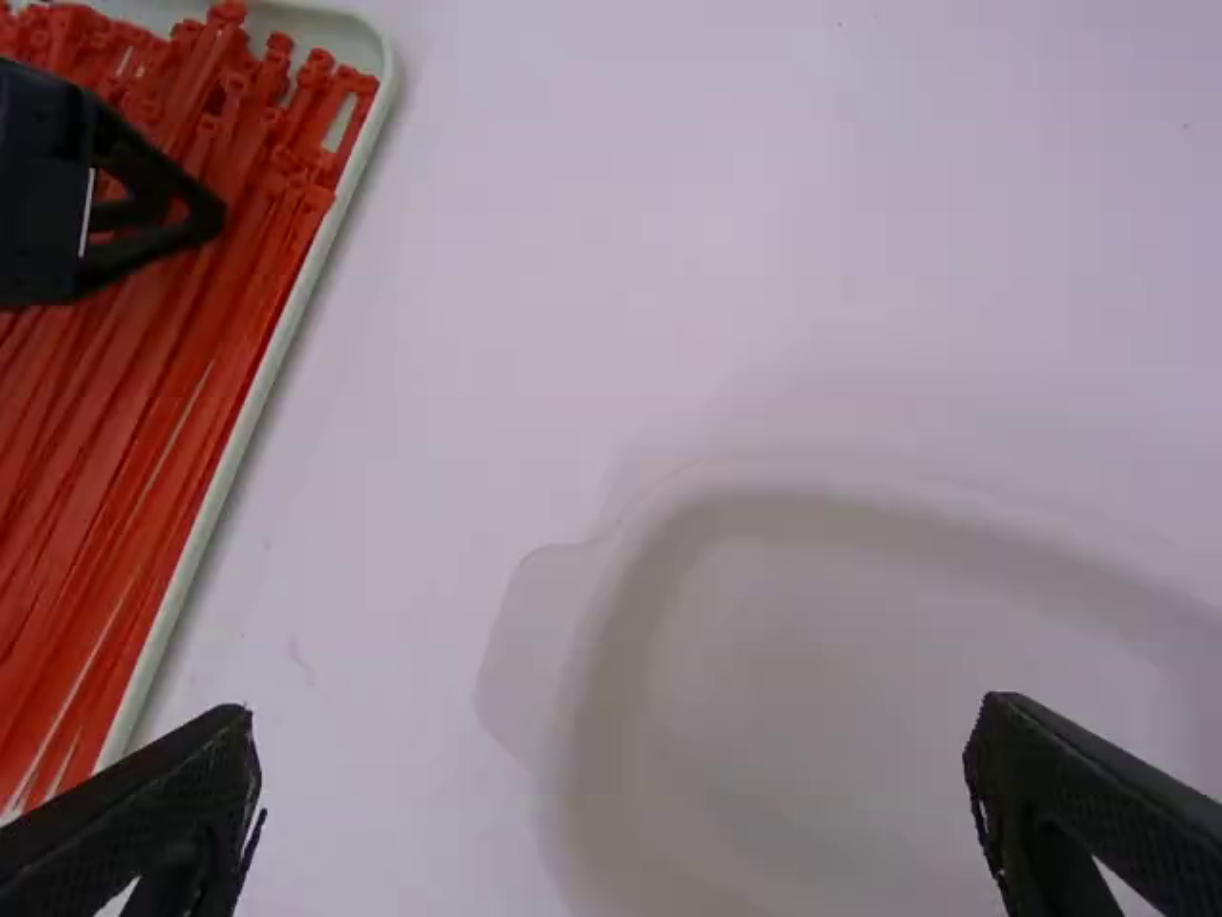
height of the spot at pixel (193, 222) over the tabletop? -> approx. 2.8 centimeters
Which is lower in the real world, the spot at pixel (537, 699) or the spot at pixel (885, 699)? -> the spot at pixel (885, 699)
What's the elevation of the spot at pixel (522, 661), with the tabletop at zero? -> approx. 4.2 centimeters
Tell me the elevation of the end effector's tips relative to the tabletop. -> approx. 15.3 centimeters
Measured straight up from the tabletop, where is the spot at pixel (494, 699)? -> approx. 4.2 centimeters
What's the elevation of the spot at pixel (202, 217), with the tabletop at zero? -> approx. 2.6 centimeters
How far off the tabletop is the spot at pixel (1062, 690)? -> approx. 0.0 centimeters
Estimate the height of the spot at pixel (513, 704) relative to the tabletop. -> approx. 4.1 centimeters
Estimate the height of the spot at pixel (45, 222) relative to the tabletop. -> approx. 8.6 centimeters
